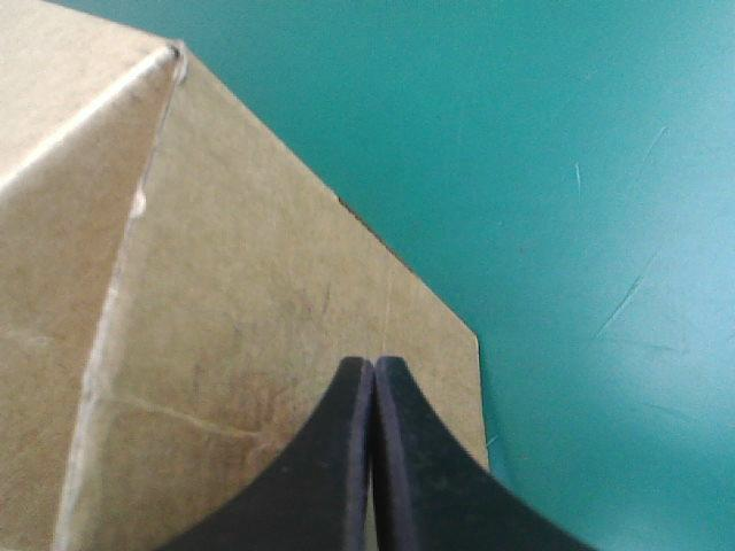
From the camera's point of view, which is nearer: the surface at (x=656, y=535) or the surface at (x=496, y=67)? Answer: the surface at (x=656, y=535)
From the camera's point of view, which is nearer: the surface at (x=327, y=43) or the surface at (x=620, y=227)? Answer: the surface at (x=620, y=227)
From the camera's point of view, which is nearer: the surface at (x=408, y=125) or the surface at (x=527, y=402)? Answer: the surface at (x=527, y=402)
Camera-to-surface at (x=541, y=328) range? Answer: 9 inches
